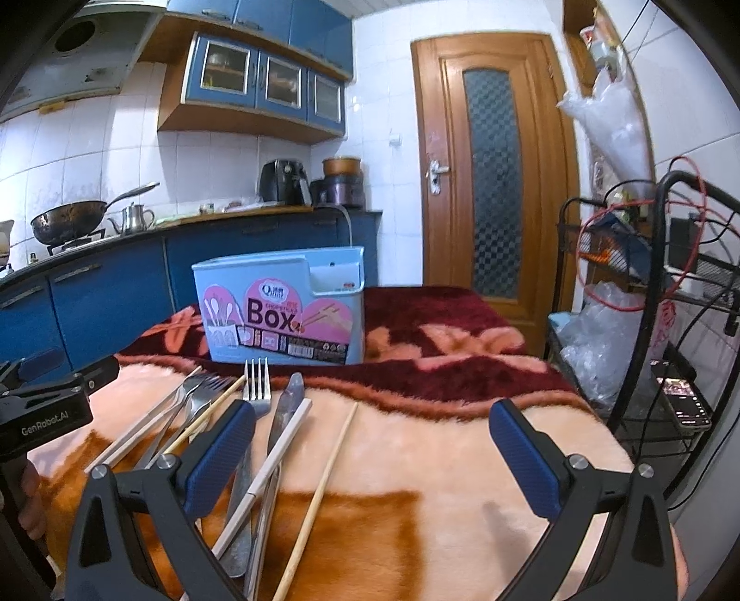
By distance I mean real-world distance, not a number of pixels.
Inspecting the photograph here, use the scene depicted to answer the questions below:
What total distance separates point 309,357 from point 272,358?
42 mm

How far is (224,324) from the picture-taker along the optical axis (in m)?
0.282

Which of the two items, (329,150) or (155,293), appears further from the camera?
(329,150)

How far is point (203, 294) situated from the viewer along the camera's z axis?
10.85 inches

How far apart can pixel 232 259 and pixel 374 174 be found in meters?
1.497

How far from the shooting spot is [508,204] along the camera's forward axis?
122.0 cm

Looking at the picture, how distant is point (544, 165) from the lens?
1060 millimetres

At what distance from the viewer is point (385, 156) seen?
4.870 feet

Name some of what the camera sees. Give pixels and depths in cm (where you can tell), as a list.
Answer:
- fork [257, 389]: 23.4 cm
- wooden chopstick [322, 486]: 14.3 cm
- black wire rack [657, 254]
- knife [287, 407]

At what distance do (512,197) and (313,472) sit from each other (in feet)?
4.812

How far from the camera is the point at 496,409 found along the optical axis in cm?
10.1

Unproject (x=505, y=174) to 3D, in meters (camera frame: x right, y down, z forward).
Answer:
(0.677, -0.735, 1.169)

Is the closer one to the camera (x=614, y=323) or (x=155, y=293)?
(x=614, y=323)

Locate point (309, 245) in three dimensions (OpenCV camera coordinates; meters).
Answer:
(-0.268, -0.330, 1.186)

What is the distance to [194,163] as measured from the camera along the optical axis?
104.0 centimetres

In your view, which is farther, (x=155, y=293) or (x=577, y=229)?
(x=155, y=293)

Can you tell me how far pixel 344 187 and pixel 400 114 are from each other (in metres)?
0.579

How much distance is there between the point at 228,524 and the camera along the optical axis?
10.4cm
